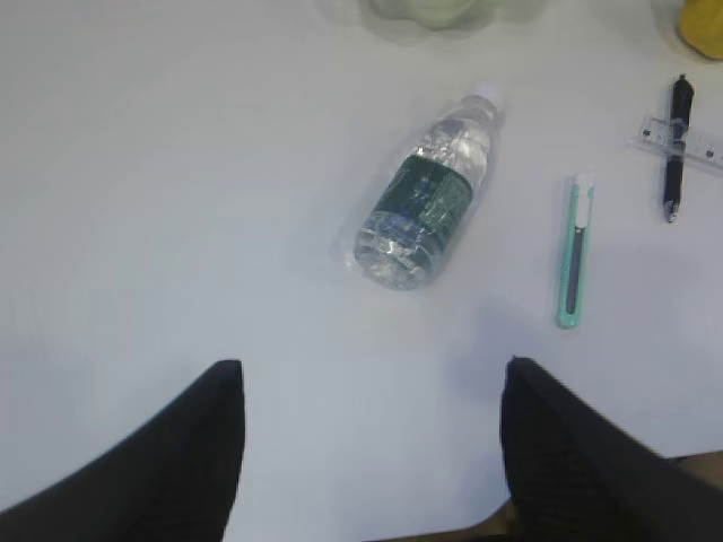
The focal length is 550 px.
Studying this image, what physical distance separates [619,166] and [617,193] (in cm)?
2.6

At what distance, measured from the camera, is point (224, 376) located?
107 mm

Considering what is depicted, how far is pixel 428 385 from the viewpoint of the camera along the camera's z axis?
0.387 m

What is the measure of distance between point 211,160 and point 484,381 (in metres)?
0.283

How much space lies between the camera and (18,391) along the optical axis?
1.299 feet

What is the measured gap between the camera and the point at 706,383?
0.382 m

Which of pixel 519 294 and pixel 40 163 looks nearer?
pixel 519 294

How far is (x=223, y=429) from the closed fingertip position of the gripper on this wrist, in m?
0.033

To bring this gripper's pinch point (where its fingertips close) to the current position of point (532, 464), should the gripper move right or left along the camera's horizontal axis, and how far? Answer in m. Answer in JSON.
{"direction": "right", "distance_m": 0.029}

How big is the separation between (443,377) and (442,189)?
0.433 feet

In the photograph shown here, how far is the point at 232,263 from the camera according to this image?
0.432 m

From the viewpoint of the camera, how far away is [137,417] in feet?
1.264

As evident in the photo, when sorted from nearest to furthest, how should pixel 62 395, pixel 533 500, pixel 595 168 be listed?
pixel 533 500 → pixel 62 395 → pixel 595 168

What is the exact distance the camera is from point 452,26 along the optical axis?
527 millimetres

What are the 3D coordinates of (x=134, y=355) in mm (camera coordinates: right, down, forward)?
(-164, 74, 404)

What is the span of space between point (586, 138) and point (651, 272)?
0.125m

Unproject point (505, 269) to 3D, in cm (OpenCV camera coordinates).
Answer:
(10.9, 1.3, 42.1)

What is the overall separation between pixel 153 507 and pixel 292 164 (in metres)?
0.411

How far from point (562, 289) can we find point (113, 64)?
44.3 cm

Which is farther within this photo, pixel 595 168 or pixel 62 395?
pixel 595 168

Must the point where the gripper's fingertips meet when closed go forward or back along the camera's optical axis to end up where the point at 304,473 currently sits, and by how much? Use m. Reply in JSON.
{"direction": "forward", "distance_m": 0.246}

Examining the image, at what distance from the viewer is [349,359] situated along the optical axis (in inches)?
15.61

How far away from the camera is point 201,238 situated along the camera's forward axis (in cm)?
44.1

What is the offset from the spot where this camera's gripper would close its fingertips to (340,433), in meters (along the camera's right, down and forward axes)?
(-0.017, 0.090, 0.255)

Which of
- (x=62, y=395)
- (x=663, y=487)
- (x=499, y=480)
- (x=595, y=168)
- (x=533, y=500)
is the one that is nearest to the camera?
(x=663, y=487)

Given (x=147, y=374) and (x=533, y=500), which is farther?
(x=147, y=374)

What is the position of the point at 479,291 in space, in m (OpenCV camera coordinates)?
(0.088, 0.029, 0.415)
